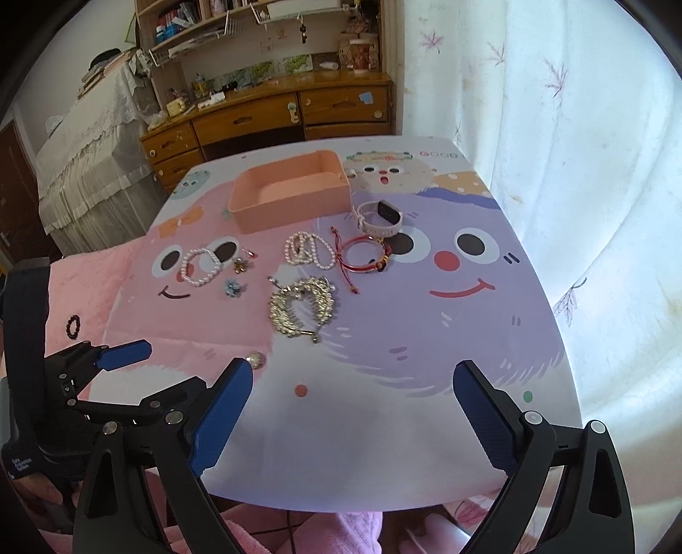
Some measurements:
the wooden desk @ (273, 115) depth value ... 82.8 cm
est. distance the white curtain @ (554, 149) to the round pearl brooch @ (256, 359) ... 41.4 cm
the wooden desk @ (273, 115)–the gold hair comb @ (305, 307) distance ... 93.5 cm
